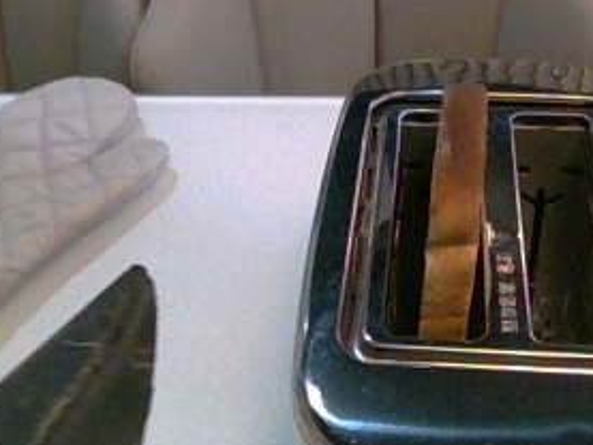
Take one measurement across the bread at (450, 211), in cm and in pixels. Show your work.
Physical size ≈ 1.9 cm
Opposite edges: (428, 209), (482, 214)
Size in the image = √((482 − 428)² + (214 − 209)²) = 54 px
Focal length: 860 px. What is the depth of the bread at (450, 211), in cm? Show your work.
Distance = focal length × physical size ÷ size in the image = 860 × 1.9 ÷ 54 = 30.3 cm
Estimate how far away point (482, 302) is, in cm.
32.1
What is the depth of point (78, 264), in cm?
60.1
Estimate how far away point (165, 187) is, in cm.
67.2
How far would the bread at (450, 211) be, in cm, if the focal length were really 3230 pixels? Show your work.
Distance = focal length × physical size ÷ size in the image = 3230 × 1.9 ÷ 54 = 113.6 cm
